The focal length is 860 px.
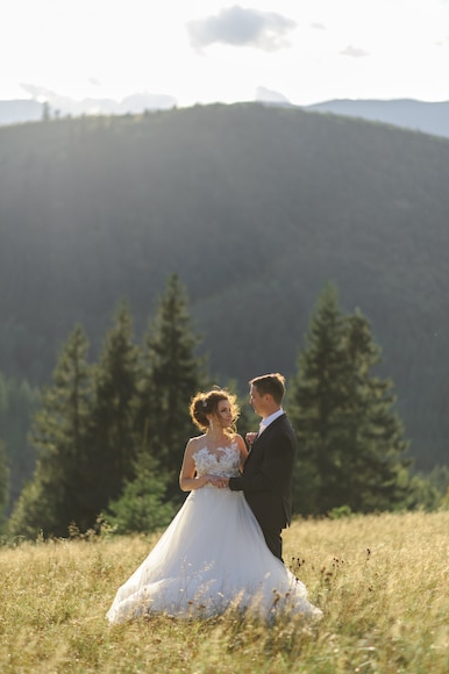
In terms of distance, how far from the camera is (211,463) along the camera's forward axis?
7911 millimetres

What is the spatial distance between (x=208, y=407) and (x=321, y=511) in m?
29.5

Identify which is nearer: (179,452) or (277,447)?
(277,447)

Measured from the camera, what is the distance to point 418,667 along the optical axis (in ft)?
18.3

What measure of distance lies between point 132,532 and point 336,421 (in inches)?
771

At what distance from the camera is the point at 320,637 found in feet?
19.9

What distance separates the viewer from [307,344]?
132 feet

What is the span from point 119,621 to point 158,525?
1342 cm

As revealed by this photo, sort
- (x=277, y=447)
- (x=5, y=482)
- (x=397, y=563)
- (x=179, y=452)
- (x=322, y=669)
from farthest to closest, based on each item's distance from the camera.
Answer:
(x=5, y=482) > (x=179, y=452) > (x=397, y=563) > (x=277, y=447) > (x=322, y=669)

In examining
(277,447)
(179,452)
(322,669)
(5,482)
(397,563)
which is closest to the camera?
(322,669)

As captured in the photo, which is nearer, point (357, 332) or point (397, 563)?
point (397, 563)

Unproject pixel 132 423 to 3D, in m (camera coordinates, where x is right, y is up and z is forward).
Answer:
(-4.17, -3.91, 38.62)

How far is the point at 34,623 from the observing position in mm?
7516

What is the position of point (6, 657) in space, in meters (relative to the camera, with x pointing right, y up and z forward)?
(-1.50, -2.20, 5.88)

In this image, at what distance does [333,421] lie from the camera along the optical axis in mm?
38230

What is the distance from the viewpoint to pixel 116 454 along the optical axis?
38495mm

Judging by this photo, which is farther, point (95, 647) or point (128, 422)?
point (128, 422)

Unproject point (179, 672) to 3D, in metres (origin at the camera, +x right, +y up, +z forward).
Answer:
(-0.29, -2.18, 5.57)

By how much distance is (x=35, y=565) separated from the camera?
10700 mm

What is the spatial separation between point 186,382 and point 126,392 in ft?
10.2

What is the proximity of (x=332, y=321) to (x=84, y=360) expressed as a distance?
40.1 feet

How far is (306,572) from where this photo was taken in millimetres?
9413

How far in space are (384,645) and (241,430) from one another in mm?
31973
